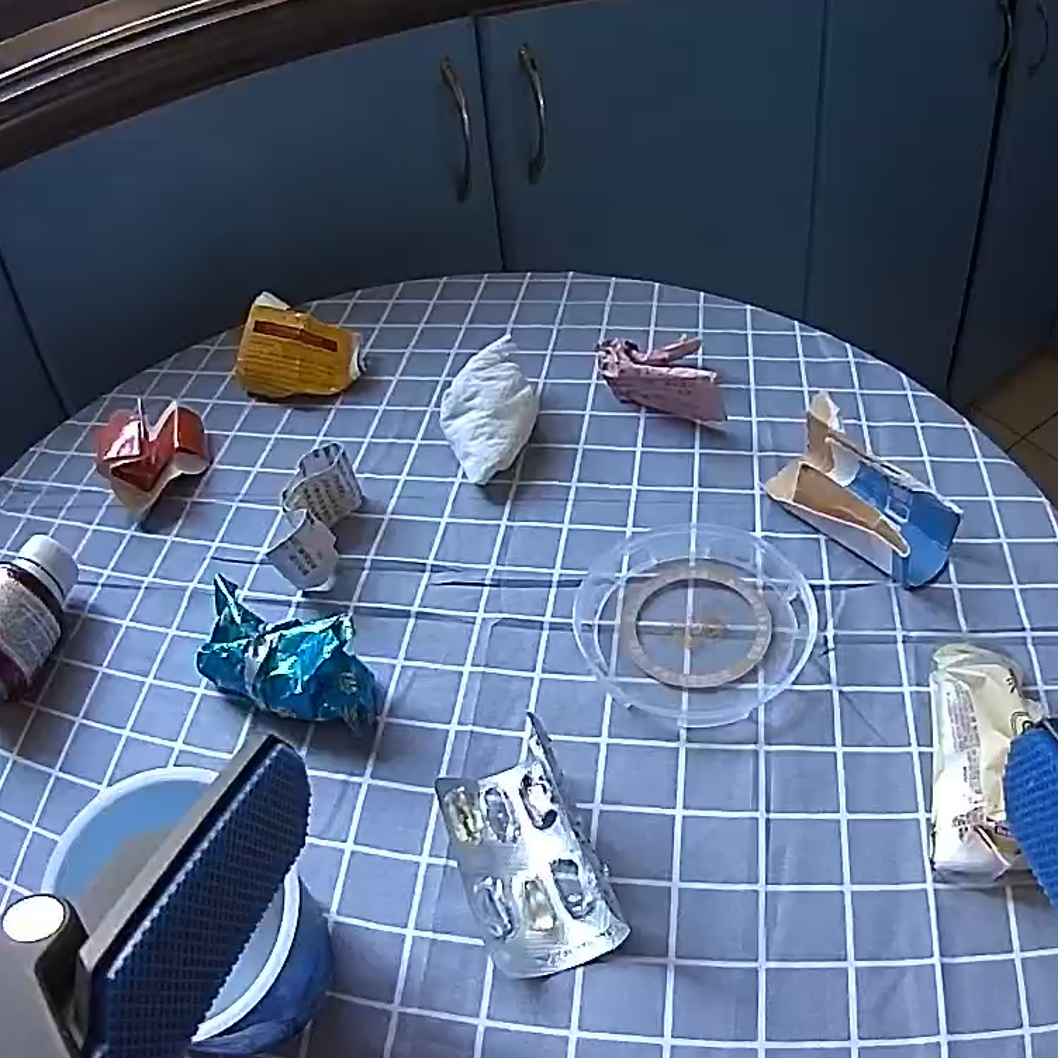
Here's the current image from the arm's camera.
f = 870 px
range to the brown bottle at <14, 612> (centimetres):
28.0
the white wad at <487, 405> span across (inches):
2.0
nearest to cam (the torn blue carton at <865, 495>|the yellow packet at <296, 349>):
torn blue carton
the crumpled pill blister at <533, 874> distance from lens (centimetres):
25.3
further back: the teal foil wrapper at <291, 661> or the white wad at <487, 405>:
white wad
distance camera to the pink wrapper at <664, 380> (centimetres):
40.3
